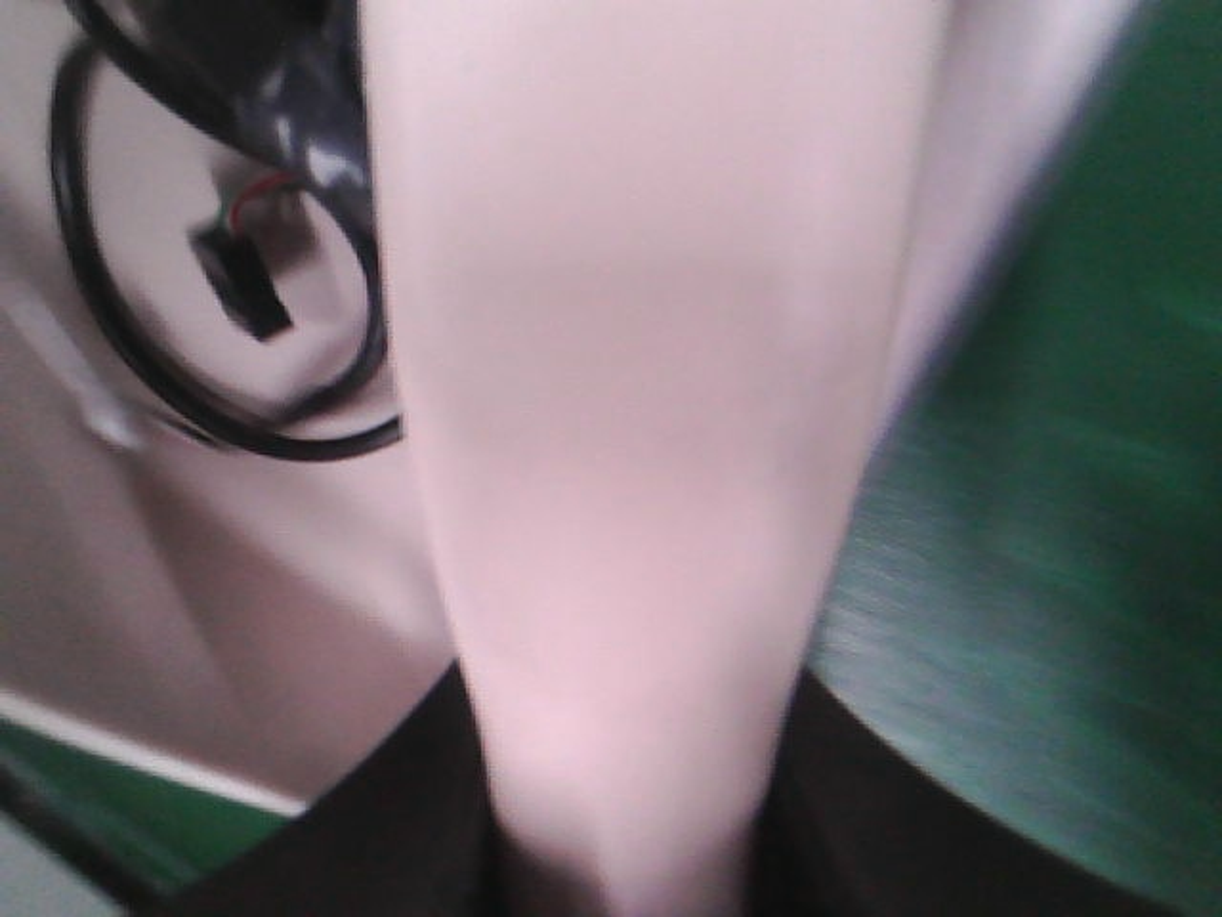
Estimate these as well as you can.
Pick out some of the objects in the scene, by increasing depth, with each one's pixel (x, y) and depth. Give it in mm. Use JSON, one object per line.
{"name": "black cable", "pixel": [210, 117], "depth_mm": 162}
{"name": "black cable", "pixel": [203, 407], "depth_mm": 183}

